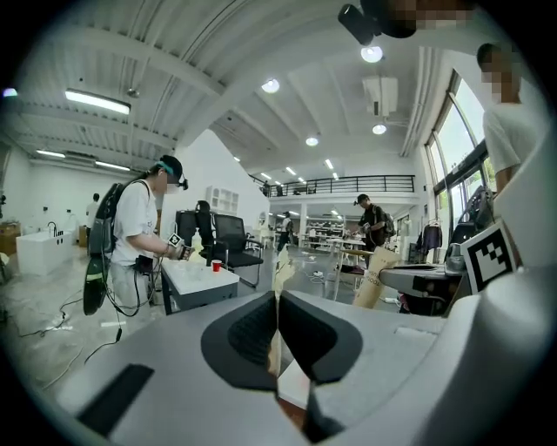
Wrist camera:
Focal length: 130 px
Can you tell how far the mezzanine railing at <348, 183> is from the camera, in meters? 5.585 m.
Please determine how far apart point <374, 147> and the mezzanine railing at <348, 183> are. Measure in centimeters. 206.4 cm.
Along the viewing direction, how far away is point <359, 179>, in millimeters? 5172 mm.
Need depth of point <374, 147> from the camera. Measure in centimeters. 462.1 cm.
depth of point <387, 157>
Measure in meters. 4.452 m.
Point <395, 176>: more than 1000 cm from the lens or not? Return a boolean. False
